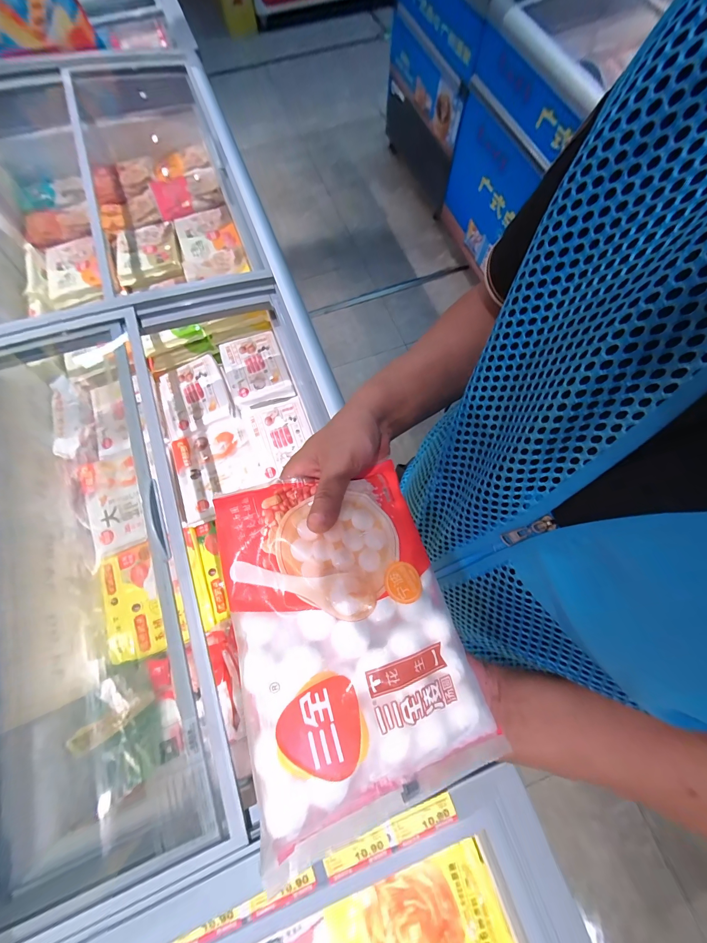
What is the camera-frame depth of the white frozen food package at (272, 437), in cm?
93.1
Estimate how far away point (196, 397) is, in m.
0.978
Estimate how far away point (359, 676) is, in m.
0.221
